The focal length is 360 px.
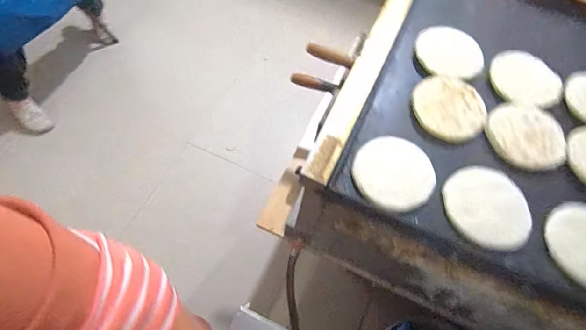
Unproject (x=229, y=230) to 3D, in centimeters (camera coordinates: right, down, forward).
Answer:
(-24.2, 25.0, 136.7)

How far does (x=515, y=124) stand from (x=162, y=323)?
62.3 cm

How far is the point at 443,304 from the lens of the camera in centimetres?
70.2

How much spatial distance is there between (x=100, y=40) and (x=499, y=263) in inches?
70.40

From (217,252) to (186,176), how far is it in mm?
355

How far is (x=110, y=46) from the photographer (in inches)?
65.19

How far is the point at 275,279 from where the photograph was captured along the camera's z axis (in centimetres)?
127.1

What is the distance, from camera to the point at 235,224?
137.7cm

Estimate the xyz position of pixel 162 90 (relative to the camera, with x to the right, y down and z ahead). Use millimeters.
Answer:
(-602, -341, 1658)

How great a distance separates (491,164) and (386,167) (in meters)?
0.18

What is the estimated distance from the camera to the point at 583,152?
1.943 ft

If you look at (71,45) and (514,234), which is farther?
(71,45)

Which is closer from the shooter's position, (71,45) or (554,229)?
(554,229)

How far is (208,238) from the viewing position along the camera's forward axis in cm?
135.9

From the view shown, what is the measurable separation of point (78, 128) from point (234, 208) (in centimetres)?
74.9

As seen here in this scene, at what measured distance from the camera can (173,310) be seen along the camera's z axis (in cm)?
27.1

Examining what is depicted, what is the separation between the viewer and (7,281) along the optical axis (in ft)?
0.57

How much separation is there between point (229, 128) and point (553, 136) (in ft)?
3.97

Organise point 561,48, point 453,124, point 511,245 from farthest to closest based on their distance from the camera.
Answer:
point 561,48 → point 453,124 → point 511,245

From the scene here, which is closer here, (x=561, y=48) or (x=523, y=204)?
(x=523, y=204)

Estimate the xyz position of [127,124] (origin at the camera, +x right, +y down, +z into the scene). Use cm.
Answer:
(-72.3, -17.8, 156.9)

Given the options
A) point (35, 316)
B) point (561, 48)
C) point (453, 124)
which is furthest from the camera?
point (561, 48)

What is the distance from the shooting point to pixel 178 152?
1.53m
